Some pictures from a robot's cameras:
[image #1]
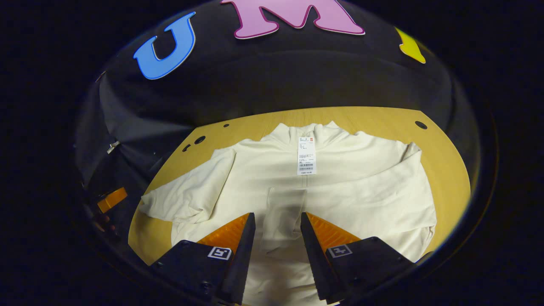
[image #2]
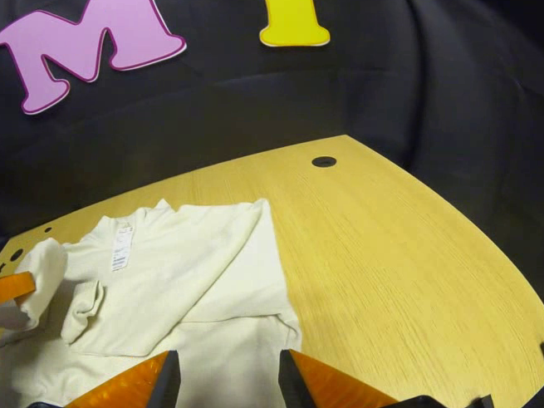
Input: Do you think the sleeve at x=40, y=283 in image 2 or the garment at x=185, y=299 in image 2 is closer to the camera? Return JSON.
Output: {"result": "sleeve"}
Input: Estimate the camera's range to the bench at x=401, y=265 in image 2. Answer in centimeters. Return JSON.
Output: {"result_cm": 30.9}
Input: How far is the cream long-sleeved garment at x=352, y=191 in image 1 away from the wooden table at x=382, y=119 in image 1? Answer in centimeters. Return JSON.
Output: {"result_cm": 34.1}
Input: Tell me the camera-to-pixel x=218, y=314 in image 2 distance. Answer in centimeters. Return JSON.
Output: {"result_cm": 27.9}
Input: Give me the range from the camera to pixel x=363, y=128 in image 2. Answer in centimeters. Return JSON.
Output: {"result_cm": 72.5}
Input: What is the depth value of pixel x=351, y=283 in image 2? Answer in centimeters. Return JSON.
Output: {"result_cm": 30.0}
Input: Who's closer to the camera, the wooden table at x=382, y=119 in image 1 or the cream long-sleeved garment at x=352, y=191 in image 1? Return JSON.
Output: {"result": "cream long-sleeved garment"}
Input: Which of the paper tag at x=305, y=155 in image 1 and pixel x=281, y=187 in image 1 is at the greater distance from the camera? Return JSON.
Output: {"result": "paper tag at x=305, y=155 in image 1"}
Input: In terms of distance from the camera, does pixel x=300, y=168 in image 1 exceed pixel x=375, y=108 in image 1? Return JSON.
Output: {"result": false}
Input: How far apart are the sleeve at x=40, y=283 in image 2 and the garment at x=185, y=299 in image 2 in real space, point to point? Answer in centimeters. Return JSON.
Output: {"result_cm": 17.5}
